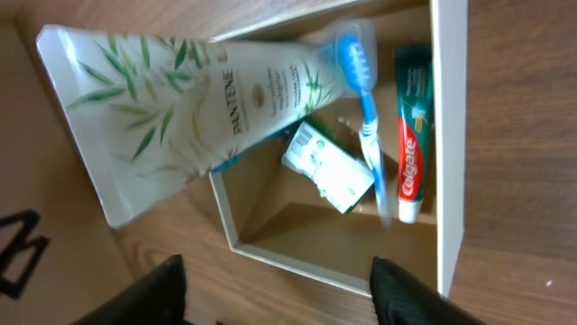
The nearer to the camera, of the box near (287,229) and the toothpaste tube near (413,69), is the toothpaste tube.
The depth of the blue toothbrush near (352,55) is 0.202 m.
